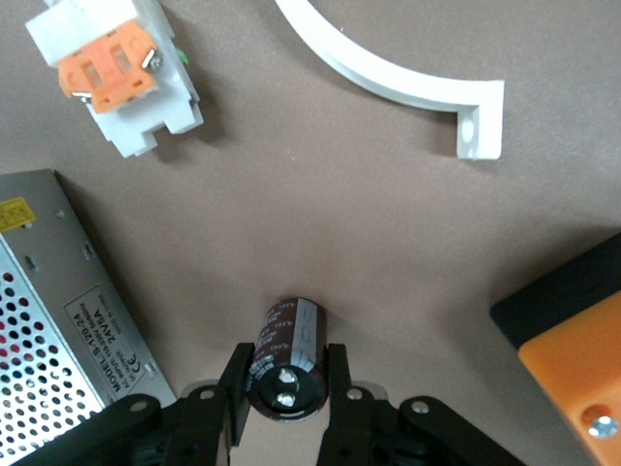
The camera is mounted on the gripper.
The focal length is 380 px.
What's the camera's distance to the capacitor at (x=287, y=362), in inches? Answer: 5.1
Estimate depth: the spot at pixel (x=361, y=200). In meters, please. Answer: 0.156
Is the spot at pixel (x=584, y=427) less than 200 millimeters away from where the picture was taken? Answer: Yes
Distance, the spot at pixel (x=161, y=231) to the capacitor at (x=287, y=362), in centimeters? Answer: 8.2
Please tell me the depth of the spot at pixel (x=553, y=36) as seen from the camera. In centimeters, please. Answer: 13.5
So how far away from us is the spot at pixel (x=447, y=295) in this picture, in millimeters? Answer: 166
